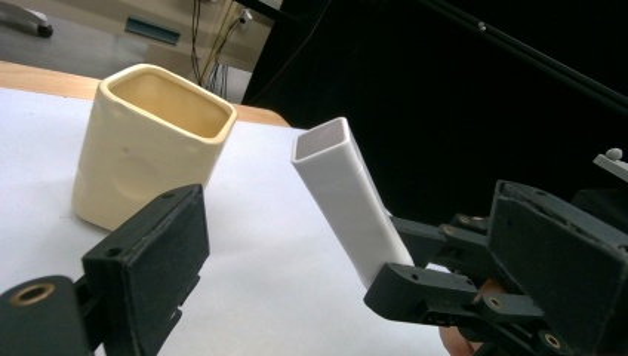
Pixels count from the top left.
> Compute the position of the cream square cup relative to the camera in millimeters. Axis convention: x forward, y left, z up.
(196, 94, 32)
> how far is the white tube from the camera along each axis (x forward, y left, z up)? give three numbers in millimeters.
(101, -4, 5)
